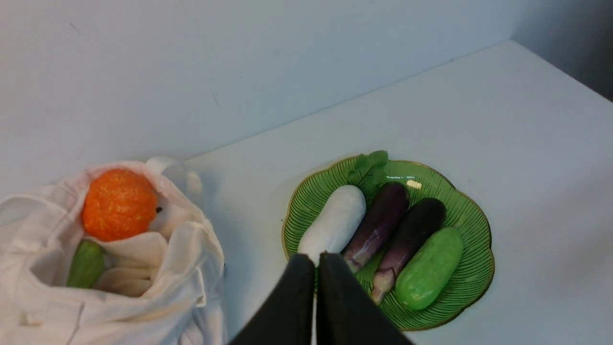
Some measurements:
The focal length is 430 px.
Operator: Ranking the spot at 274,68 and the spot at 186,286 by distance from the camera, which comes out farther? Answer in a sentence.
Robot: The farther one is the spot at 274,68.
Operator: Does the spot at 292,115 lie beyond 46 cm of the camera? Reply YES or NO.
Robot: YES
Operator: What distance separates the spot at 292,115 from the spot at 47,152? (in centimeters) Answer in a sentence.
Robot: My estimate is 34.4 cm.
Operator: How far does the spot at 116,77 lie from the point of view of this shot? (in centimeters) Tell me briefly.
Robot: Maybe 48.7 cm.
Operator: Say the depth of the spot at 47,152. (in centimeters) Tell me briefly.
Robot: Looks like 51.3 cm.
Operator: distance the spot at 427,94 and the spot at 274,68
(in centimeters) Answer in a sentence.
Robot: They're about 31.4 cm apart.
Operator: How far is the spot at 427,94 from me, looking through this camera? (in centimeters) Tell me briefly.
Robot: Estimated at 77.8 cm.
